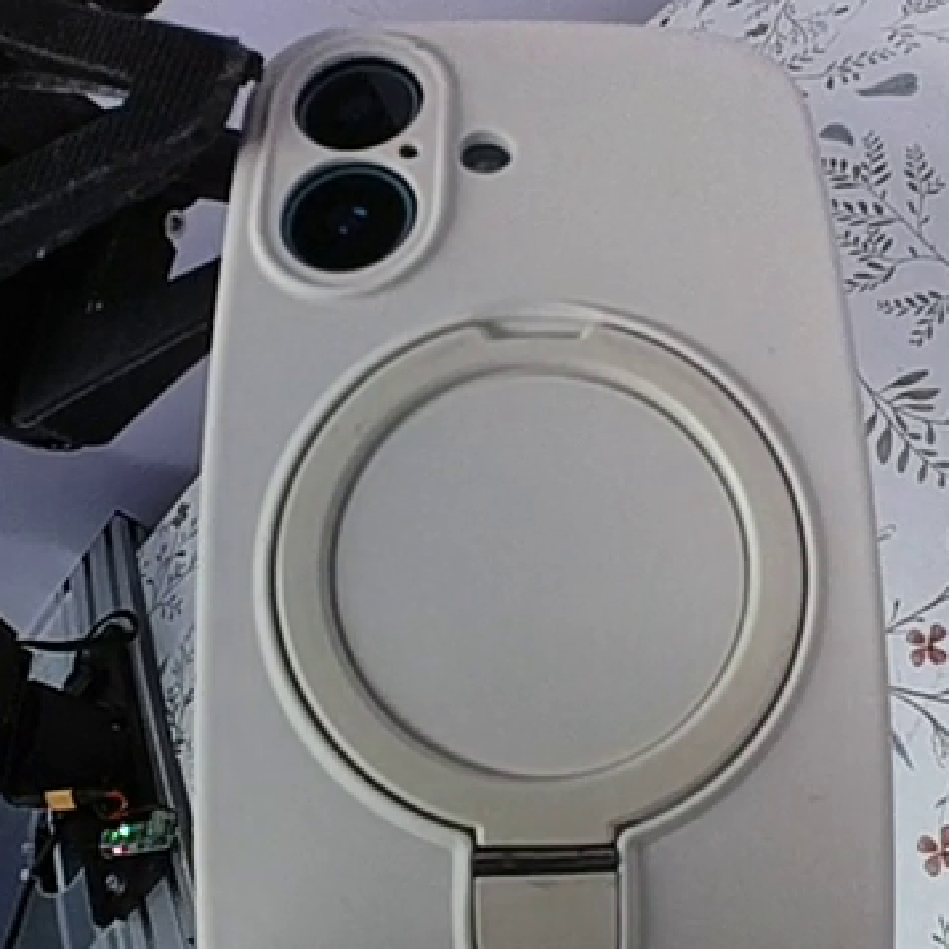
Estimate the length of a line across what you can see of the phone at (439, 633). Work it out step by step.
Physical size ≈ 7.1 cm
Edges: (201, 638), (881, 626)
Size in pixels = √((881 − 201)² + (638 − 626)²) = 680 px
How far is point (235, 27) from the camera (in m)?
0.459
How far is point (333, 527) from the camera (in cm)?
9.1
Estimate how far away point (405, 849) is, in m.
0.087
